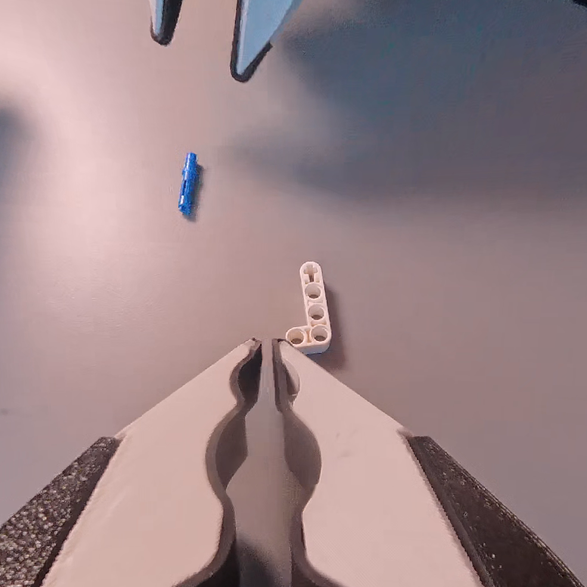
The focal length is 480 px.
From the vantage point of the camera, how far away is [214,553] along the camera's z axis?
6.6cm

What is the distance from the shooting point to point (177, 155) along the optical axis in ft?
0.680

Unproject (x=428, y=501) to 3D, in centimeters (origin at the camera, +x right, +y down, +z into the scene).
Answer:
(2.3, 3.6, 7.8)

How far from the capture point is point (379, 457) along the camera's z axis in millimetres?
88

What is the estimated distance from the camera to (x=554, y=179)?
20.0 centimetres

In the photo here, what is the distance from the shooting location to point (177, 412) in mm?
100

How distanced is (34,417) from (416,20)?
22.5 centimetres

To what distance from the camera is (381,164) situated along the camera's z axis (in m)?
0.205

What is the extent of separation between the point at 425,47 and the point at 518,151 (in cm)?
6.2

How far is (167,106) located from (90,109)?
0.032 metres

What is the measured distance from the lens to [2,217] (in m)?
0.193

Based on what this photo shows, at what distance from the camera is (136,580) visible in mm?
61

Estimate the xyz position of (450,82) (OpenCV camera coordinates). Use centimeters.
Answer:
(6.3, -8.2, 22.3)

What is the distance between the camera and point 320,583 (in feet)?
0.205

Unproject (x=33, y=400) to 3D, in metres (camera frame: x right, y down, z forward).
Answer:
(-0.090, 0.037, 0.158)
